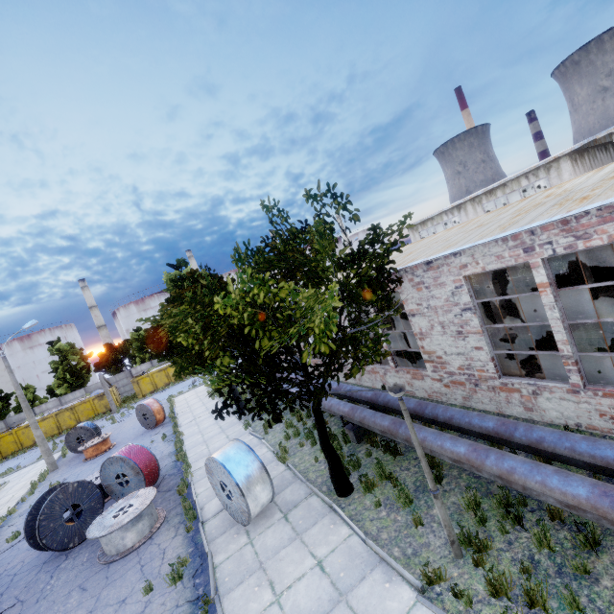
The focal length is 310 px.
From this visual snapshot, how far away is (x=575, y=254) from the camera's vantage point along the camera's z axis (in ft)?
44.9

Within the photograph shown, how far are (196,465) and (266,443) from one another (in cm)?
342

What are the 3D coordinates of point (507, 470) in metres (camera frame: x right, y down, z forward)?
(3.60, 2.94, 5.52)

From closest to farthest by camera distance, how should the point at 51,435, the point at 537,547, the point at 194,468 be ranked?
1. the point at 537,547
2. the point at 194,468
3. the point at 51,435

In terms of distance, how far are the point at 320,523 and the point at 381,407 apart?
12.8 feet

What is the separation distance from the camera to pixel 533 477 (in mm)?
5137

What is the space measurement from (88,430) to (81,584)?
17354 millimetres

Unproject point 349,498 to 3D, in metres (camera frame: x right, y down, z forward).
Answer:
(1.12, 5.01, 8.03)

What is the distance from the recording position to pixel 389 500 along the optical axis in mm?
7461

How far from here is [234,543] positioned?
8000 millimetres

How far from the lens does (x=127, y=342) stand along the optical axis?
49.4 m

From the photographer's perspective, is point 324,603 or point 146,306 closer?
point 324,603

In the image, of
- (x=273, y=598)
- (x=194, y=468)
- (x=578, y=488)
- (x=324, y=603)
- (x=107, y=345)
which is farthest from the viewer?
(x=107, y=345)

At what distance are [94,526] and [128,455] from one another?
2643 mm

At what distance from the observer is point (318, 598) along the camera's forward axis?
5793 millimetres

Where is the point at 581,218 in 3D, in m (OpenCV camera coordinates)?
(5.37, -1.73, 6.00)

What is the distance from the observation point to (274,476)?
1035 centimetres

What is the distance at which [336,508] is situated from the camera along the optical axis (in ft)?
25.1

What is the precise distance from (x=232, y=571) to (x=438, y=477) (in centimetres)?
533

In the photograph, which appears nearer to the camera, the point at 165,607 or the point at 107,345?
the point at 165,607

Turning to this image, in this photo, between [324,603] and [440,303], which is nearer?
[324,603]

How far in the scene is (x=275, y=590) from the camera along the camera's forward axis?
623 cm

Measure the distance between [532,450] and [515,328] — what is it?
6225mm
